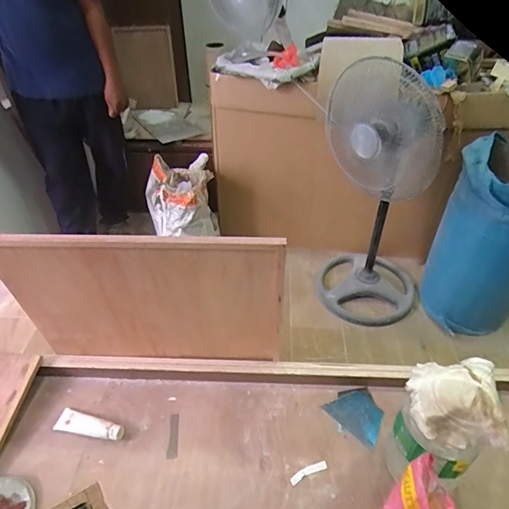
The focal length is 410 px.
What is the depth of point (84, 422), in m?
0.905
